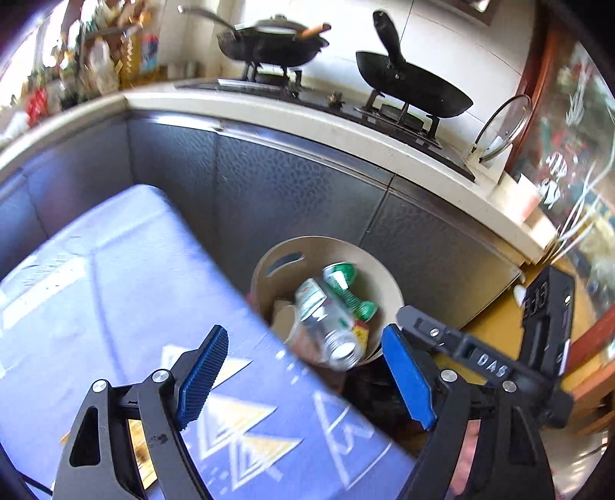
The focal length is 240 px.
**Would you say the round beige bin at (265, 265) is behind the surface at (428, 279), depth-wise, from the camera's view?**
no

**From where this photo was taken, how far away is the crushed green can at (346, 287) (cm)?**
Roughly 33.7 cm from the viewpoint.

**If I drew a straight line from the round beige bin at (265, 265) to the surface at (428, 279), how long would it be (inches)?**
My estimate is 14.4 in.

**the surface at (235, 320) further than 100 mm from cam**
yes

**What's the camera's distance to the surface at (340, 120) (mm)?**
The surface at (340, 120) sits about 361 mm away.

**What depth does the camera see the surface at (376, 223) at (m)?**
Around 0.446 m.

